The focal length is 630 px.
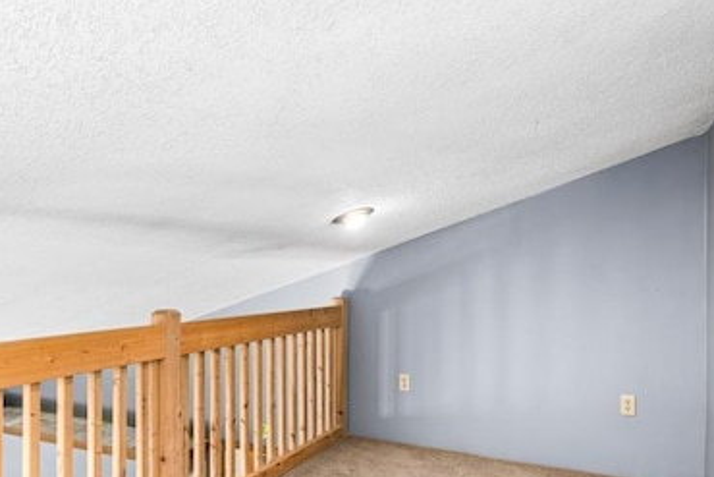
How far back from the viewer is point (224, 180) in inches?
82.8

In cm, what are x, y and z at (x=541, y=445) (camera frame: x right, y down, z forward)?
(99, 112, 346)

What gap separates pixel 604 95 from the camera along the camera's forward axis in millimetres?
2244

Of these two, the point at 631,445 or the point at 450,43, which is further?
the point at 631,445

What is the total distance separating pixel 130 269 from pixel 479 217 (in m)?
1.93

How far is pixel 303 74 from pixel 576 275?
7.77 feet

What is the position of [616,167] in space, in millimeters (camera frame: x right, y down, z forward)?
(1322, -360, 3394)

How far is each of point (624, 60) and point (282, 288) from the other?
272cm

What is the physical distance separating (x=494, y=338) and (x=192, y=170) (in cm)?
222

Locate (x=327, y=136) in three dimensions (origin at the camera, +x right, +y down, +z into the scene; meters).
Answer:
(-0.10, -0.31, 1.96)

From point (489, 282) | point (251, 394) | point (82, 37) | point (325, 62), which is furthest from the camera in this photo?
point (489, 282)

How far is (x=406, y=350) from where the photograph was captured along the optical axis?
3802mm

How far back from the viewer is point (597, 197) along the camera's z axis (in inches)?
135

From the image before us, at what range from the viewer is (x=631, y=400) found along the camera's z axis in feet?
10.9

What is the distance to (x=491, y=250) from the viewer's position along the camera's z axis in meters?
3.62

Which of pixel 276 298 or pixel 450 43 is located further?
pixel 276 298

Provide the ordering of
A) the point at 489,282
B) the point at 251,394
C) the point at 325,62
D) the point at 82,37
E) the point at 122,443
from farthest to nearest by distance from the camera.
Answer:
the point at 489,282
the point at 251,394
the point at 122,443
the point at 325,62
the point at 82,37

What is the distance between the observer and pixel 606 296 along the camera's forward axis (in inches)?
133

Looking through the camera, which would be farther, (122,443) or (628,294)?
(628,294)

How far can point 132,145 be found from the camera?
5.45 feet

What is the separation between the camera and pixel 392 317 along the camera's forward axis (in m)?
3.85

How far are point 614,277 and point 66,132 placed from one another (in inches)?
110

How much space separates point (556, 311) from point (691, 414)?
2.58 ft
